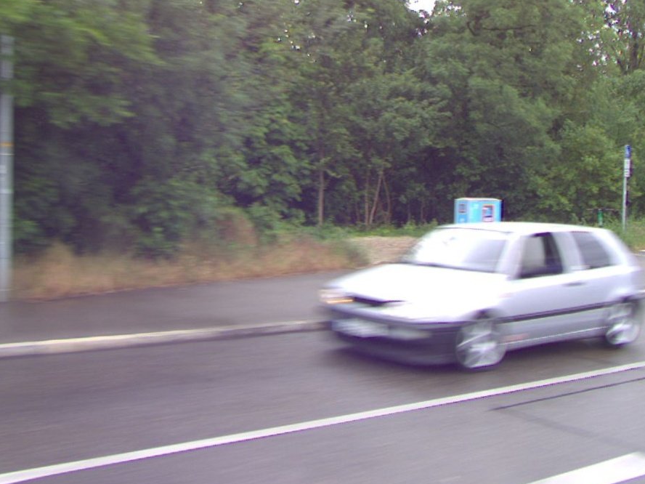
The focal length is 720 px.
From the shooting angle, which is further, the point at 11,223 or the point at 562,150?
the point at 562,150

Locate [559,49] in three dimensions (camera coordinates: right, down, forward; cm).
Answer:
(865, -689, 2784)

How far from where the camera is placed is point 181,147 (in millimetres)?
12563

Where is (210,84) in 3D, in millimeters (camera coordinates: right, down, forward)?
(-1952, -2622, 12173)

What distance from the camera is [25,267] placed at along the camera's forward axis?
10.2m

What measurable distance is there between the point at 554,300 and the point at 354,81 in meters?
17.9

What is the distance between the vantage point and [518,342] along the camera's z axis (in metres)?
7.67

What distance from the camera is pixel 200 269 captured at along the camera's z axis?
39.0ft

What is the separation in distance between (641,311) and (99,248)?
7.93 metres

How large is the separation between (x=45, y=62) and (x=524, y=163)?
72.6ft

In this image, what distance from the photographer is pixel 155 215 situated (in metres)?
12.0

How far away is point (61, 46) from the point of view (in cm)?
825

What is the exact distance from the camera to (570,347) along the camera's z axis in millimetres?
8295

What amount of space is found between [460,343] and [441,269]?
2.97 feet

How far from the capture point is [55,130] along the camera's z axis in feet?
35.6

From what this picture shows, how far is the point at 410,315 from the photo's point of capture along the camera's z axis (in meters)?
7.64

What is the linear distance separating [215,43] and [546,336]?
7695 mm

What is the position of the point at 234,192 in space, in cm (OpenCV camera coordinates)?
(-288, -153, 2288)

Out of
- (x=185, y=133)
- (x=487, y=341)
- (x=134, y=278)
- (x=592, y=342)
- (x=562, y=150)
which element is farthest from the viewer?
(x=562, y=150)

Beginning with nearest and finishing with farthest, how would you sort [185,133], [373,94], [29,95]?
[29,95] → [185,133] → [373,94]

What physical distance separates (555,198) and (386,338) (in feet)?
70.7

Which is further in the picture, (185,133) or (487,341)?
(185,133)
